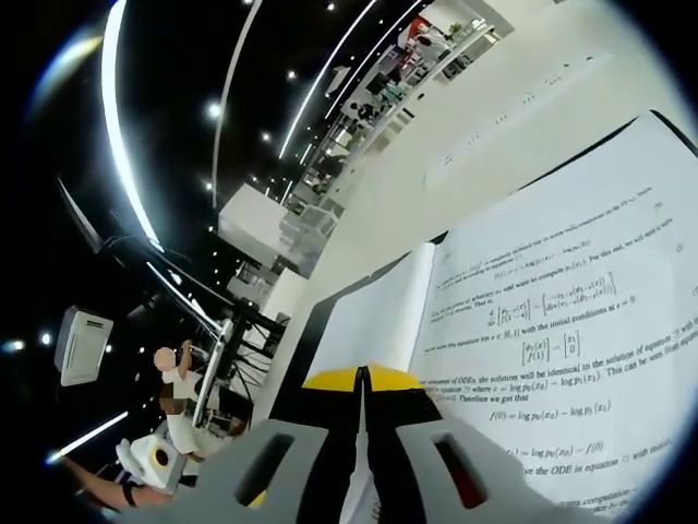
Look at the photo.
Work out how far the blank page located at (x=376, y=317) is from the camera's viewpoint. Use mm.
Approx. 186 mm.
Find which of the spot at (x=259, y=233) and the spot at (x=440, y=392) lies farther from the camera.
The spot at (x=259, y=233).
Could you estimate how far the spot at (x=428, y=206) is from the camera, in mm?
Approx. 226 mm.
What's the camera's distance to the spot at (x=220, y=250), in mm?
Approx. 4512 mm.
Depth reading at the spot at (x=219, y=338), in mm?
Approx. 406 mm.
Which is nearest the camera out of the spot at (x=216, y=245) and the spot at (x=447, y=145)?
The spot at (x=447, y=145).
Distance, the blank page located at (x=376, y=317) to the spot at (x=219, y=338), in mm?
Approx. 393 mm.
